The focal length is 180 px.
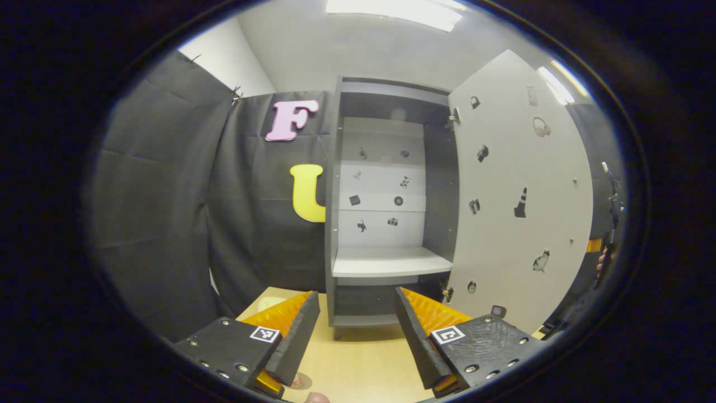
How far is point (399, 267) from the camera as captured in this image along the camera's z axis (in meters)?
0.485

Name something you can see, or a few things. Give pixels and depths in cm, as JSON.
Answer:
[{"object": "grey cabinet", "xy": [386, 190], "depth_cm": 74.4}]

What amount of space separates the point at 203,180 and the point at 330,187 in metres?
0.864

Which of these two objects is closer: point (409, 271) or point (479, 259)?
point (479, 259)

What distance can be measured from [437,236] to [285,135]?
37.96 inches

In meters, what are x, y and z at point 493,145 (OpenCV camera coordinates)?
(0.307, -0.148, 0.294)

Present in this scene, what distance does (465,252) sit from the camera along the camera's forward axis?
40.3 centimetres

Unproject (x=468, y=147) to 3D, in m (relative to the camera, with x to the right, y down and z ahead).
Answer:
(0.306, -0.174, 0.396)

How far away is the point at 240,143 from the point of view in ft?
2.751

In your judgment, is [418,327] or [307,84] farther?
[307,84]

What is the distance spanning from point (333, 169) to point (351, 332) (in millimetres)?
679

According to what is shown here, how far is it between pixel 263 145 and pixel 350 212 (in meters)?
0.667

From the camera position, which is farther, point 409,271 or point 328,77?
point 328,77

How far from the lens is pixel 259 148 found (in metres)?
0.861

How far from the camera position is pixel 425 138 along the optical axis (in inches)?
28.02

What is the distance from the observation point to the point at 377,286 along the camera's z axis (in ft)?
2.305

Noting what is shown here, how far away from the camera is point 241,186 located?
2.725 ft

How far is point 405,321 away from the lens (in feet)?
0.327
